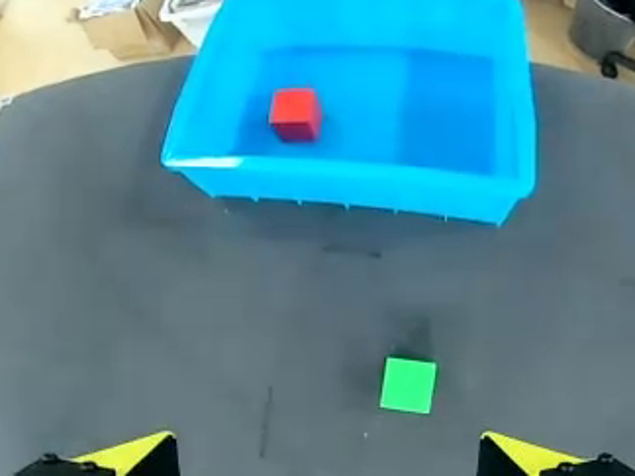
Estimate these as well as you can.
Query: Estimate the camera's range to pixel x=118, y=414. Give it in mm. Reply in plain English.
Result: Along the camera's viewing axis, pixel x=118, y=414 is 281 mm out.
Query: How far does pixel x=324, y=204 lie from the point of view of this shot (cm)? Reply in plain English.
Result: Measured from the camera, pixel x=324, y=204 is 29.3 cm away.
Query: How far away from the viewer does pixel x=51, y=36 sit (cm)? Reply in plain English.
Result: Pixel x=51, y=36 lies at roughly 168.0 cm from the camera.
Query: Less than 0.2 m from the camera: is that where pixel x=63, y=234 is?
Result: No
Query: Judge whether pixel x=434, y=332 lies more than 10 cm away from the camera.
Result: Yes
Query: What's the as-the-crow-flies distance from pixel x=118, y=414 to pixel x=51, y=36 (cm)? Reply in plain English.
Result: distance from pixel x=118, y=414 to pixel x=51, y=36 is roughly 225.6 cm
